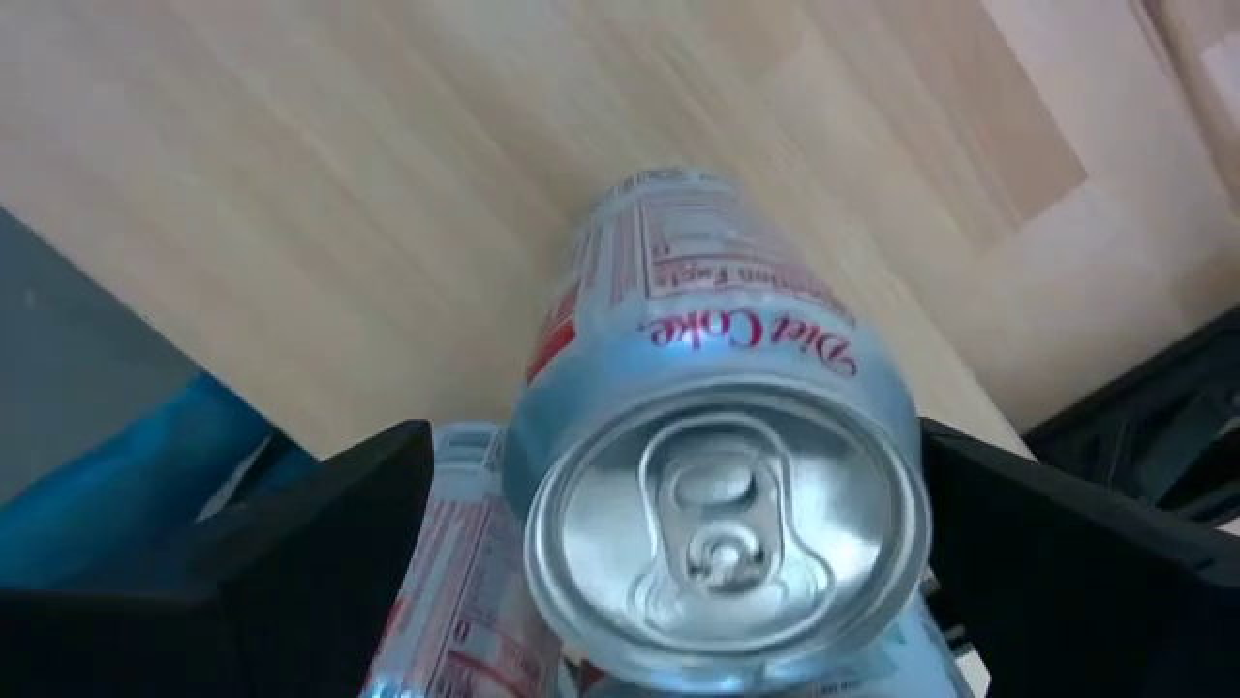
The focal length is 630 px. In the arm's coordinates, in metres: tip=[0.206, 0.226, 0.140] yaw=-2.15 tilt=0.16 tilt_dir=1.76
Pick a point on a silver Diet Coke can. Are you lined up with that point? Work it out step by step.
Silver Diet Coke can: pixel (717, 446)
Spot straight below the gripper: (674, 456)
Offset right in the picture ≈ 0.006 m
Offset up in the picture ≈ 0.017 m
Picture right, in the arm's axes = (cos(yaw), sin(yaw)) = (cos(-2.15), sin(-2.15)) = (-0.547, -0.837)
Picture up, in the arm's axes = (-sin(yaw), cos(yaw)) = (0.837, -0.547)
Move = offset right * picture right + offset up * picture up = 0.006 * (-0.547, -0.837) + 0.017 * (0.837, -0.547) = (0.011, -0.014) m
New position = tip + move = (0.206, 0.226) + (0.011, -0.014) = (0.217, 0.212) m
Distance to move = sqrt(0.011^2 + (-0.014)^2) = 0.018 m
Lined up (within 0.02 m)? 0.018 < 0.02, so yes
